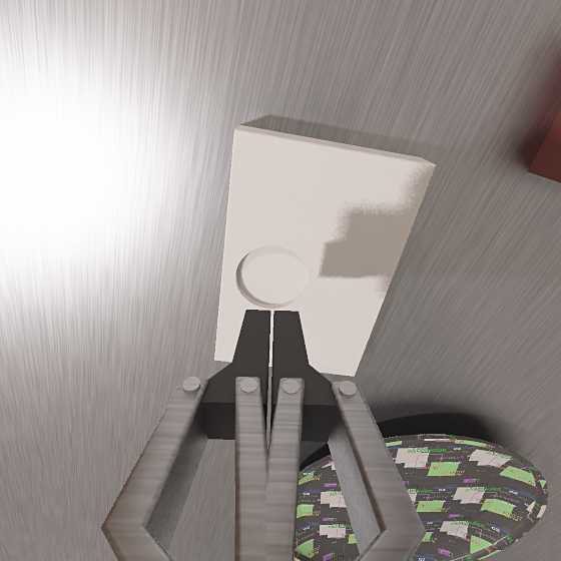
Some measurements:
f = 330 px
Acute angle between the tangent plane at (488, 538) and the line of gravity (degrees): 58 degrees
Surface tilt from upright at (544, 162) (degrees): 0 degrees
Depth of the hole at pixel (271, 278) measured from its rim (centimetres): 0.3 centimeters
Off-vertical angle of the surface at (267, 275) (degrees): 90 degrees
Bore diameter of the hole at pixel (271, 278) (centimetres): 3.5 centimeters
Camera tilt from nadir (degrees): 30 degrees
